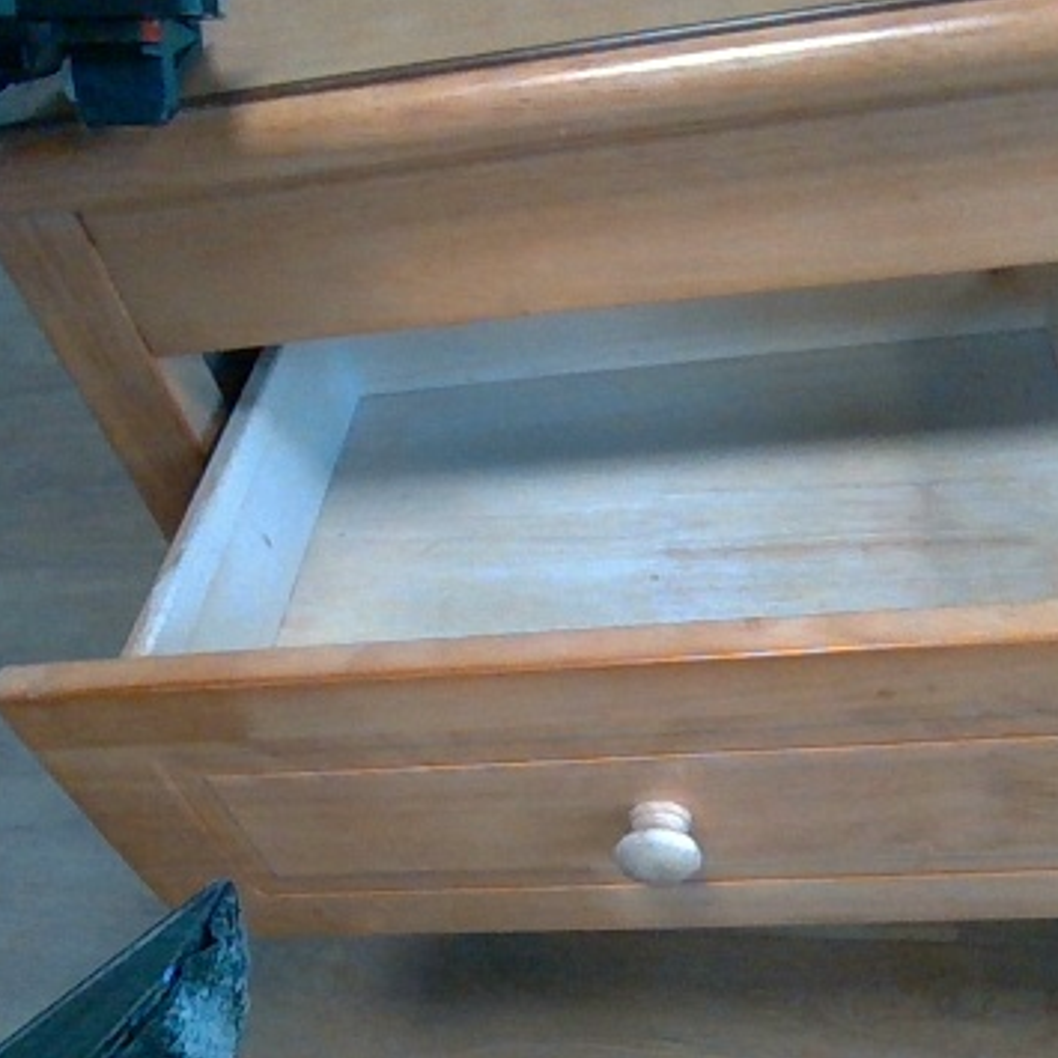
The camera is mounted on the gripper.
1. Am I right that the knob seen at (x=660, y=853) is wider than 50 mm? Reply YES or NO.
NO
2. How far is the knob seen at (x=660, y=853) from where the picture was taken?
338 mm
